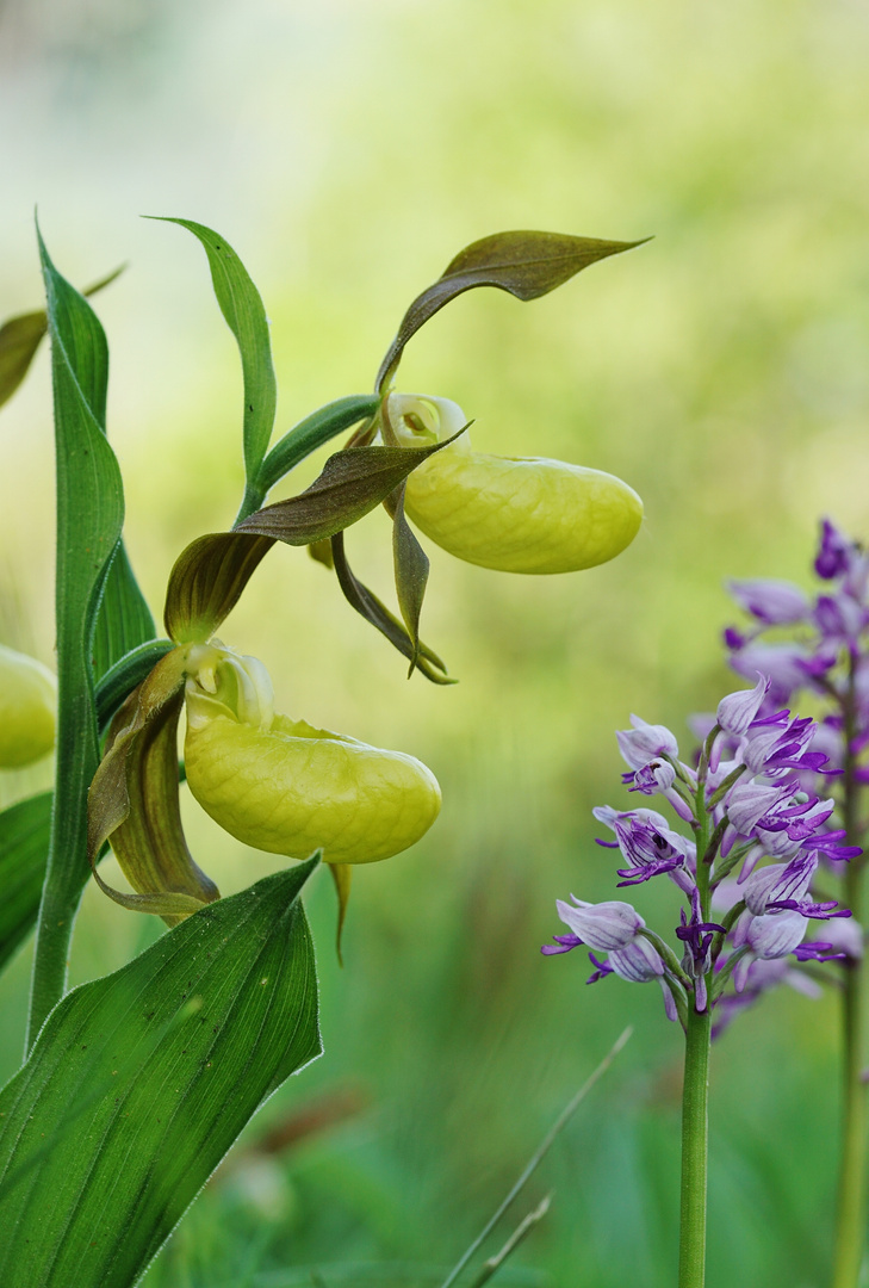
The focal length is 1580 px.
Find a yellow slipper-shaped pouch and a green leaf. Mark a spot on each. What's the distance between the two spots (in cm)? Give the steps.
Yellow slipper-shaped pouch: at (295, 774), depth ≈ 20.2 cm
Green leaf: at (75, 605), depth ≈ 19.7 cm
Gap across the image ≈ 3.5 cm
Depth gap = 20.2 - 19.7 = 0.5 cm
Total distance = √(gap across the image² + depth gap²) = √(3.5² + 0.5²) = 3.5 cm
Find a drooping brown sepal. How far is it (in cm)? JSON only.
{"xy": [284, 524], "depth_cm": 19.3}
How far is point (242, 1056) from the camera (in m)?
0.180
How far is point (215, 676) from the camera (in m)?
0.217
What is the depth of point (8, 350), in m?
0.237
